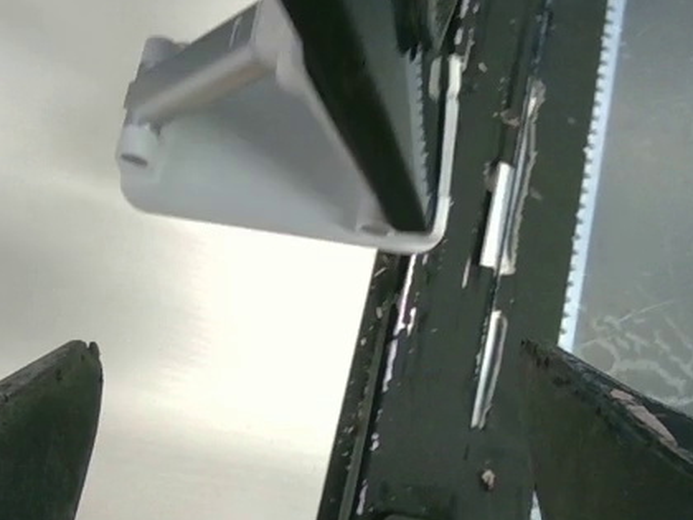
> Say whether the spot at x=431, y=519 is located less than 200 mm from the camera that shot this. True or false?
false
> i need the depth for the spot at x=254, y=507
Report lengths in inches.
15 in
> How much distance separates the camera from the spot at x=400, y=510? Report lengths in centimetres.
40 cm
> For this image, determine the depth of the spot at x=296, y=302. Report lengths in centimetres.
40 cm
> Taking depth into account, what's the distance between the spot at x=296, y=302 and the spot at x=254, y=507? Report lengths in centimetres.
11 cm
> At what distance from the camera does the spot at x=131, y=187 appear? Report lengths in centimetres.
23 cm
